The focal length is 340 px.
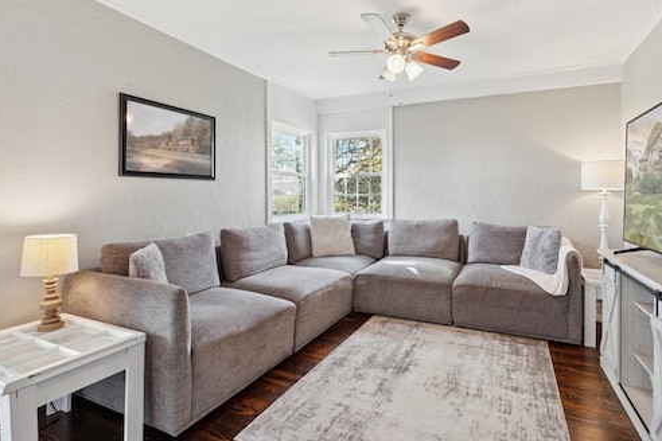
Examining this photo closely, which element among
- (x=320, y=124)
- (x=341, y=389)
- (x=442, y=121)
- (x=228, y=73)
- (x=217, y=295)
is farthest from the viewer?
(x=320, y=124)

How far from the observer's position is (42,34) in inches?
82.7

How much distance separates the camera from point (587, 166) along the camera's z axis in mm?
3047

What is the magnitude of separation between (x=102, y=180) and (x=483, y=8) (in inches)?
115

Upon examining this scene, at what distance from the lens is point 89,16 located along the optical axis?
2.30m

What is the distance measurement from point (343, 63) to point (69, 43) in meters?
2.19

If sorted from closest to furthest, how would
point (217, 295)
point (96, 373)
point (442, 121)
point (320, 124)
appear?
point (96, 373)
point (217, 295)
point (442, 121)
point (320, 124)

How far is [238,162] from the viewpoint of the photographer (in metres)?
3.62

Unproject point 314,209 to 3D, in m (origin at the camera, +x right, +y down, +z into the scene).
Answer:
(-0.21, -0.18, 4.95)

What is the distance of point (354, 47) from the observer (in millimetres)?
2999

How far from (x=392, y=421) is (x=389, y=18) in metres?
2.63

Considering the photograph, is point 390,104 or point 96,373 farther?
point 390,104

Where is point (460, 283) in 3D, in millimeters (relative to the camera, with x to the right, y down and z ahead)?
(1173, 550, 2964)

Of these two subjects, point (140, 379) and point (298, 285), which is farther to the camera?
point (298, 285)

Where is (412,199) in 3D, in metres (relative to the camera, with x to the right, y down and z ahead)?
(1.09, -0.28, 4.34)

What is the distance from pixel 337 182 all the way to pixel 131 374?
3.59 metres

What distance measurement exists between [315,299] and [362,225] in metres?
1.65

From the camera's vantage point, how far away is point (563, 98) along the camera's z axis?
3.42 metres

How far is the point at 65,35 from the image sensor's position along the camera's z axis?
2.20 metres

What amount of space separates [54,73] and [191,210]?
134 centimetres

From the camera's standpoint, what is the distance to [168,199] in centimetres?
294

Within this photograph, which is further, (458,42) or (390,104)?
(390,104)

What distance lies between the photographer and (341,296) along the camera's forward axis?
3190 millimetres
